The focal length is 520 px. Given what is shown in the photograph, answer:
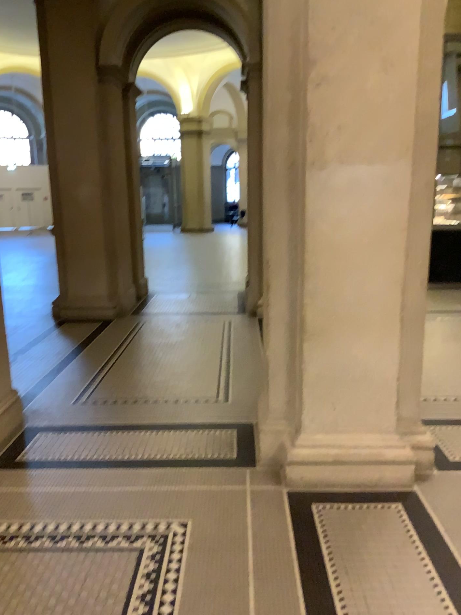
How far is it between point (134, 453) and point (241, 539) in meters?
1.06

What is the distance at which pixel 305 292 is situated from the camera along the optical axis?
2.79 metres

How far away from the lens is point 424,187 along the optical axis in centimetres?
283

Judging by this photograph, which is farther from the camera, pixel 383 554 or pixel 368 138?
pixel 368 138

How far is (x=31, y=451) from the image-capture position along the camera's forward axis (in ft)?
10.9

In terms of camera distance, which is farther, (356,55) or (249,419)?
(249,419)

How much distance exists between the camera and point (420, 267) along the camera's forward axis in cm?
293

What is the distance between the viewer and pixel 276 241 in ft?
9.19

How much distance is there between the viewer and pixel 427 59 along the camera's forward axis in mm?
2602

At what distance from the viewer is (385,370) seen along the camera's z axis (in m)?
2.86

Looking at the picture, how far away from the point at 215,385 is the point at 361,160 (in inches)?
93.9

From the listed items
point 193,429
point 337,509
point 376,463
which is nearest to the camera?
point 337,509

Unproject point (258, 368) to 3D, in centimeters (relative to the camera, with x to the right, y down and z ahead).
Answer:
(26, 54, 468)

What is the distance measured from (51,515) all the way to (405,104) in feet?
8.99

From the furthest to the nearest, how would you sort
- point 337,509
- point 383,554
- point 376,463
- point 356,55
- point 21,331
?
point 21,331, point 376,463, point 337,509, point 356,55, point 383,554

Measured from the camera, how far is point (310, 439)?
2942 millimetres

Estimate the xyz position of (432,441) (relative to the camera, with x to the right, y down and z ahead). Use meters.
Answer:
(1.26, 0.84, 3.27)

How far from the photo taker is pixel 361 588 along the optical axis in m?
2.15

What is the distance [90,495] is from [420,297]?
7.02 ft

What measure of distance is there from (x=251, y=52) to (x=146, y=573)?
266 cm

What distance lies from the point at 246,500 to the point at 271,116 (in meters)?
2.05

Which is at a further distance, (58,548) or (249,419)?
(249,419)

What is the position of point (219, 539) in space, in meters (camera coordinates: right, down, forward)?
(-0.05, 1.09, 2.46)
